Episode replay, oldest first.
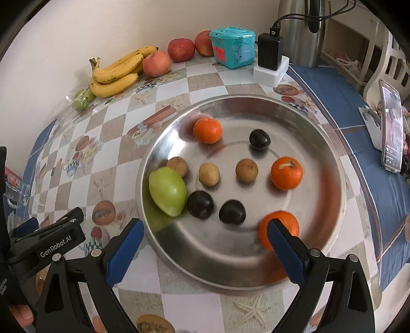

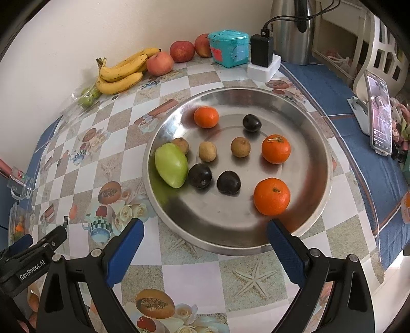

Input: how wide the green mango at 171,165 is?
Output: 0.038 meters
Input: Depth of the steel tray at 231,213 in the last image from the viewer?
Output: 0.173 meters
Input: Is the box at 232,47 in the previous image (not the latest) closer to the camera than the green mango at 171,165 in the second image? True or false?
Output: false
